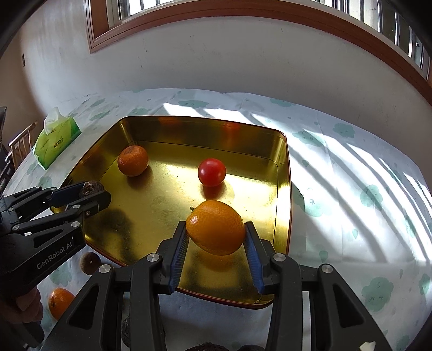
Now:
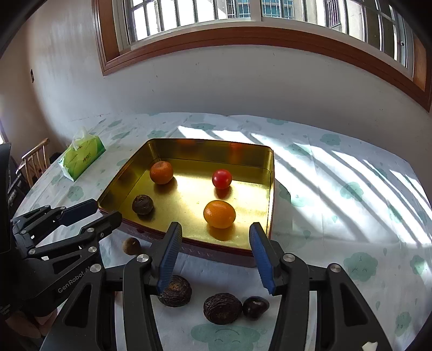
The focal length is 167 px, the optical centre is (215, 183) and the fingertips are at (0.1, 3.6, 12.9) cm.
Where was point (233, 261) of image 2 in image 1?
[223, 296]
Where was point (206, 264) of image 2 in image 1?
[185, 298]
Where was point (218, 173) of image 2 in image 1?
[207, 164]
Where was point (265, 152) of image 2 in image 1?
[274, 138]
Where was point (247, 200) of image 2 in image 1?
[246, 204]
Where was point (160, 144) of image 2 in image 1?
[136, 123]
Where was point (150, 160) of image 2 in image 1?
[125, 144]
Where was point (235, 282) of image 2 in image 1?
[224, 323]
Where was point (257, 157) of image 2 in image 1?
[261, 144]
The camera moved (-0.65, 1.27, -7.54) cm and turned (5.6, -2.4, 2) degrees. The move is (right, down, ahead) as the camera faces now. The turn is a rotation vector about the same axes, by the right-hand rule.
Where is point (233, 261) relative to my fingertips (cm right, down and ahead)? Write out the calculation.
In image 1: (223, 296)
Lens distortion: too large to triangulate
Depth ≈ 16.7 cm
Right of the camera ≈ 2.0 cm
Down from the camera ≈ 8.6 cm
Offset = (right, down, depth) - fingertips = (2.0, 8.6, 16.7) - (0.1, 3.6, 12.9) = (1.9, 5.0, 3.8) cm
Between the fingers? no
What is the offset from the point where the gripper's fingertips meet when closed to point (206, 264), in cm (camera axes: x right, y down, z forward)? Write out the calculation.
In image 1: (185, 298)
Lens distortion: too large to triangulate
Depth ≈ 18.2 cm
Right of the camera ≈ -1.1 cm
Down from the camera ≈ 9.7 cm
Offset = (right, down, depth) - fingertips = (-1.1, 9.7, 18.2) - (0.1, 3.6, 12.9) = (-1.2, 6.1, 5.3) cm
Between the fingers? no
